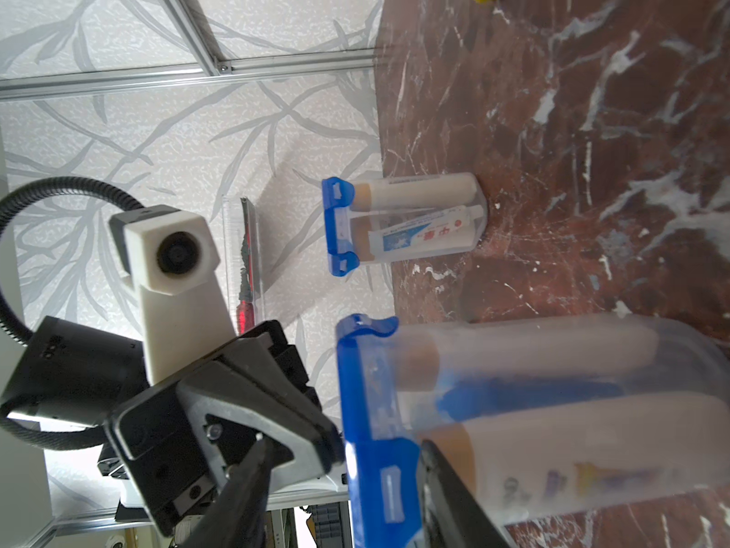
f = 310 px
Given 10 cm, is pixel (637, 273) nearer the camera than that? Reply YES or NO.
NO
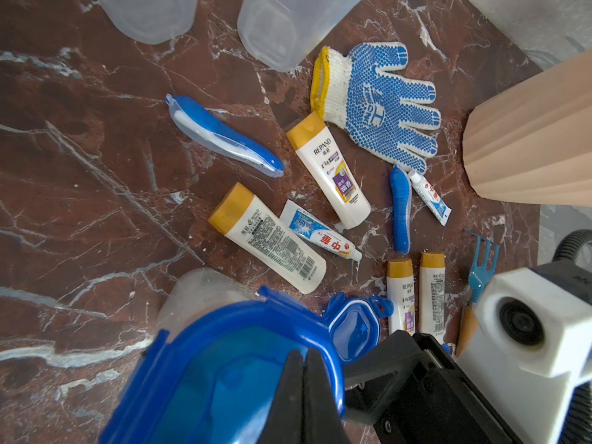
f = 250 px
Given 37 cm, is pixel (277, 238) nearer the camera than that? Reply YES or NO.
YES
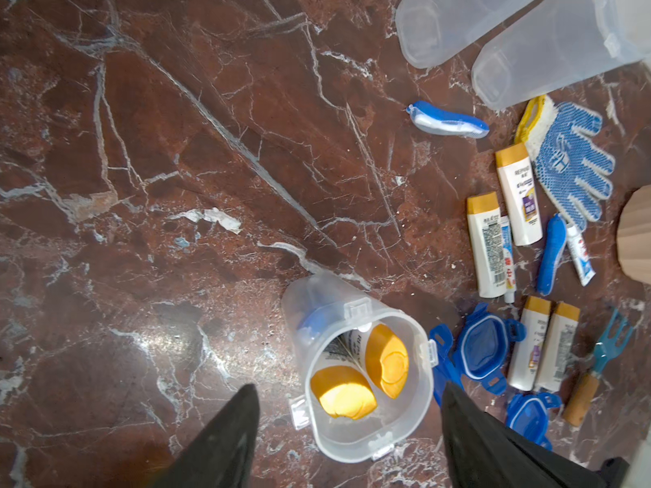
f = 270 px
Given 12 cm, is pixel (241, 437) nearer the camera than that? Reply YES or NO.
YES
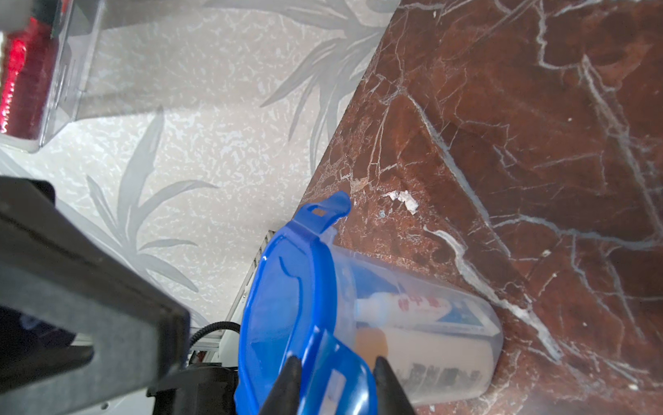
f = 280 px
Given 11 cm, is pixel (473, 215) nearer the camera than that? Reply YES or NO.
NO
